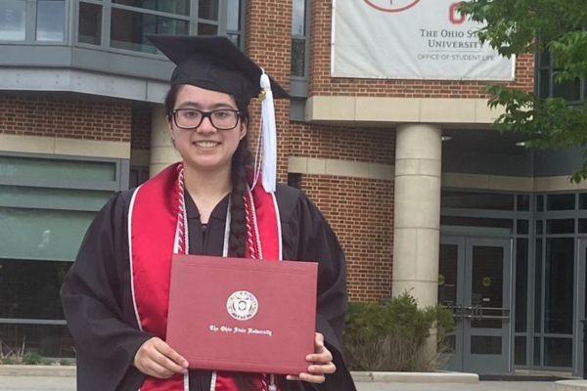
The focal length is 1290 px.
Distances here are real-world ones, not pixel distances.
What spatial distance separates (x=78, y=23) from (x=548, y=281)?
1097 cm

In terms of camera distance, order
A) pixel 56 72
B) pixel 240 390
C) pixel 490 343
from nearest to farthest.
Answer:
pixel 240 390 < pixel 56 72 < pixel 490 343

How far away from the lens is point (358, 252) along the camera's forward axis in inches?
933

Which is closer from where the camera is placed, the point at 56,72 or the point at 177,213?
the point at 177,213

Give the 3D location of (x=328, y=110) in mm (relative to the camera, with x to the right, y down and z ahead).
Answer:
(615, -1499, 22781)

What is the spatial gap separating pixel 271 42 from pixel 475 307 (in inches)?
271

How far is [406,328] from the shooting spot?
20266 millimetres

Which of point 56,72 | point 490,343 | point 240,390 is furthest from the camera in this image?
point 490,343

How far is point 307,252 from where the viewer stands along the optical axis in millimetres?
4188

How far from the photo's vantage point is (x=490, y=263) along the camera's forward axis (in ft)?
84.2

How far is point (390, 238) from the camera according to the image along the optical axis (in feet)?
78.8

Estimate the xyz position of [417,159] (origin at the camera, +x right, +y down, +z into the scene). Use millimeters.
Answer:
(2202, -635, 22875)

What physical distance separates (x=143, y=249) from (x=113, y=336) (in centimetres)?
29

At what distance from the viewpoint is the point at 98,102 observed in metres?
21.4

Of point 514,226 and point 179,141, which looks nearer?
point 179,141

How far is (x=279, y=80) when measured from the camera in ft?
73.8

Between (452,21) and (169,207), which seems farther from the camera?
(452,21)

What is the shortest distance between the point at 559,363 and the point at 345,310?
870 inches

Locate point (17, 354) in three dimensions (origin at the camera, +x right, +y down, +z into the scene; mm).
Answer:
(-4316, 2483, 20078)

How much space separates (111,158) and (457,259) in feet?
25.0

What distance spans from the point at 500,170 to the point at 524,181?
535mm

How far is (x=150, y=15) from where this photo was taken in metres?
21.3

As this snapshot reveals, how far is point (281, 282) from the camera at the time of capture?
153 inches
